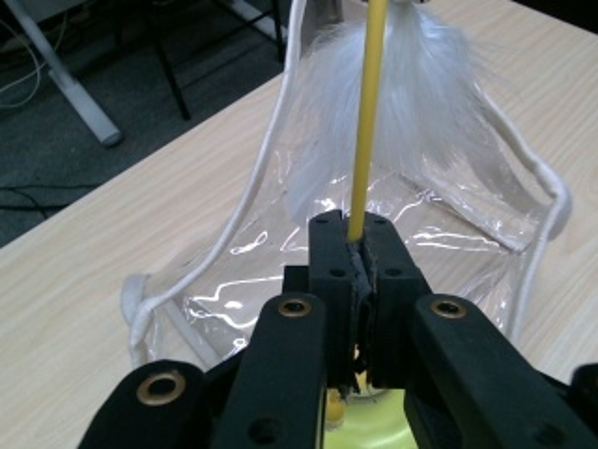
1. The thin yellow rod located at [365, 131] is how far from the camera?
~90 millimetres.
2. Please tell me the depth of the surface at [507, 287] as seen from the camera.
~323 millimetres.
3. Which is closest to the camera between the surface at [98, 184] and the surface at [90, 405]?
The surface at [90, 405].
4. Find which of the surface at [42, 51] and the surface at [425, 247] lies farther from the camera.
The surface at [42, 51].
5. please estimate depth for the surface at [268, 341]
~64 millimetres.
